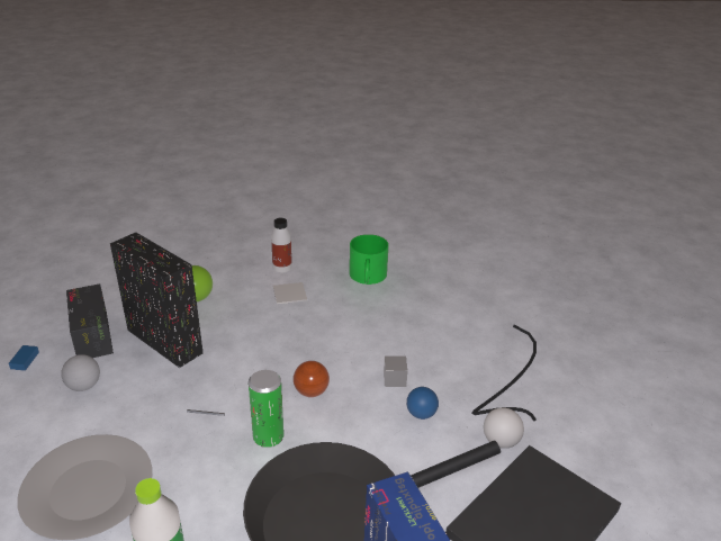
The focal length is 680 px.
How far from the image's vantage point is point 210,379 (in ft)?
4.165

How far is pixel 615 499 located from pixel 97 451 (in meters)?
0.828

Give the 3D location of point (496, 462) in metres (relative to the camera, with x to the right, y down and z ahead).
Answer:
(0.224, 0.318, 1.128)

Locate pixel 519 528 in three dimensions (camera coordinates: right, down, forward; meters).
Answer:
(0.232, 0.377, 1.001)

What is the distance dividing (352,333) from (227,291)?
12.30 inches

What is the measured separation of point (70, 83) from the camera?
2655 millimetres

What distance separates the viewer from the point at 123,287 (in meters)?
1.308

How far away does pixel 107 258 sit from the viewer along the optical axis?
1.608 m

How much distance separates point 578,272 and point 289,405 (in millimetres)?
789

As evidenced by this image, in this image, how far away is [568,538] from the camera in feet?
3.249

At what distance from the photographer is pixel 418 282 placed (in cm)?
155.9

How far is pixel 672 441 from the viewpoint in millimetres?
1181

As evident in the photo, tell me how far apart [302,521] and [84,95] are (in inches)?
82.50

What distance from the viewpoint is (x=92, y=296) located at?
1.353 meters

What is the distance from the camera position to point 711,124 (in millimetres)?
2437

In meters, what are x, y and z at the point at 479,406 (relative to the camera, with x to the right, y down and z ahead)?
(0.214, 0.245, 1.225)

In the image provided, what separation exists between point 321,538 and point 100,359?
591 mm
